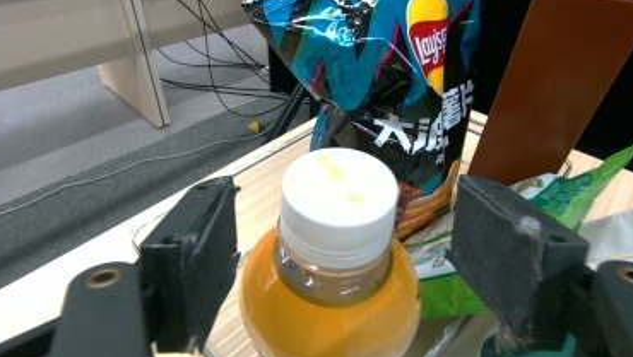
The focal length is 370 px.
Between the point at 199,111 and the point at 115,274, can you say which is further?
the point at 199,111

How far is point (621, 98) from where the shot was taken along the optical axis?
86.1cm

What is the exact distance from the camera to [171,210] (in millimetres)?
78

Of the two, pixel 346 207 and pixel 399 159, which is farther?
pixel 399 159

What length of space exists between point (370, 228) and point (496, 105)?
188mm

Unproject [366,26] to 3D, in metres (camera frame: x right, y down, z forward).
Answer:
(0.024, -0.071, 0.172)

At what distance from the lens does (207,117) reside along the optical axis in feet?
5.48

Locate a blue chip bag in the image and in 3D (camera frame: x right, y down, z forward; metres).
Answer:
(389, 79), at (0.036, -0.049, 0.182)

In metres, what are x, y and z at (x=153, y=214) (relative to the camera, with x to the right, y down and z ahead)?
(-0.140, 0.031, 0.317)

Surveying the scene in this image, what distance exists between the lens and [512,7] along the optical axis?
36.07 inches

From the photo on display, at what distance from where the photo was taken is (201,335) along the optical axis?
0.242 feet

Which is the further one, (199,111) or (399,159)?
(199,111)

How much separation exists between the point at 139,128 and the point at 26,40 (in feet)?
1.77

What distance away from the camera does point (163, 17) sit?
52.72 inches

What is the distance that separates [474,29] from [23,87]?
2215 mm

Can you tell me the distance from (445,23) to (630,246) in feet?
0.50

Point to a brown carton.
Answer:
[562, 72]

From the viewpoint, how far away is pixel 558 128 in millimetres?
212

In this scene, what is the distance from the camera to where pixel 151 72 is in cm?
142.4
